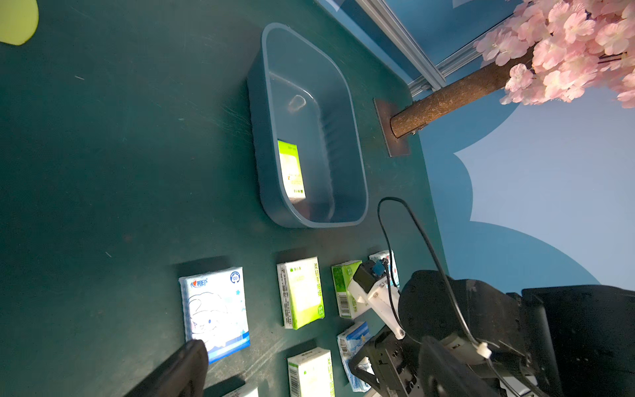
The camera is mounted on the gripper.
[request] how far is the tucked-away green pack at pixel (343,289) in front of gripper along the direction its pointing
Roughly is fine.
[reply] Something like 182 mm.
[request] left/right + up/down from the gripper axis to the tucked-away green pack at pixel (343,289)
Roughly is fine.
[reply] It's 44 mm to the right and 152 mm down in the gripper's frame.
